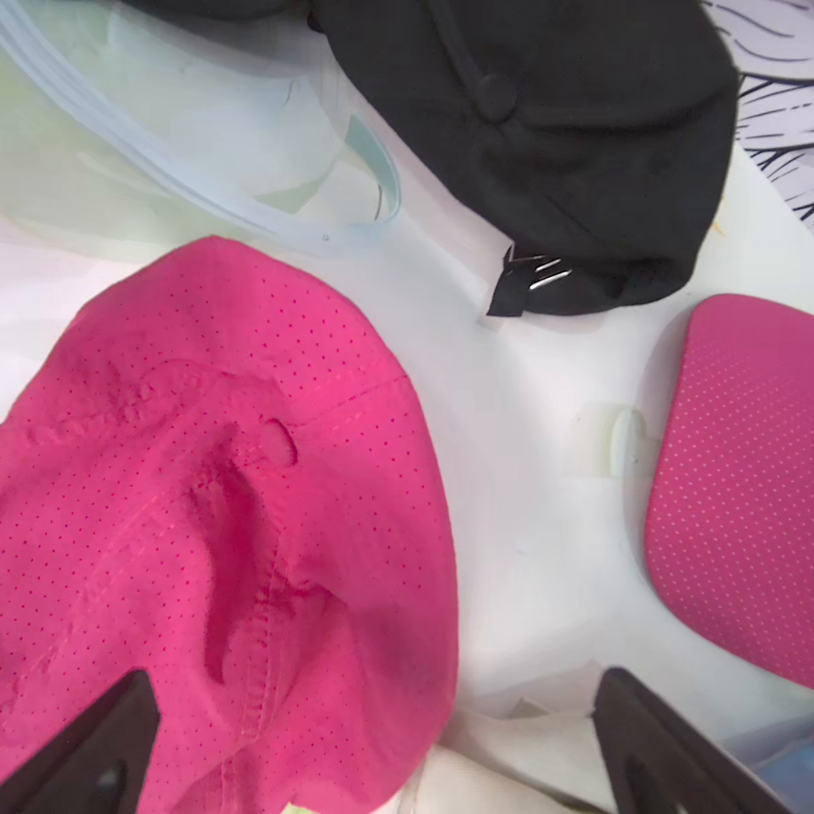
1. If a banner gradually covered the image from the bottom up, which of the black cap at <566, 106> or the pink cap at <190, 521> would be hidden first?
the pink cap
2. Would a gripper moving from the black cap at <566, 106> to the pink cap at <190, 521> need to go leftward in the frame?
yes
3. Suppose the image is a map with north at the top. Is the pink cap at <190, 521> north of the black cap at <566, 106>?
no
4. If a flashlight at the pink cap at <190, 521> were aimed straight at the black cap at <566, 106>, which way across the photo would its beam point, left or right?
right
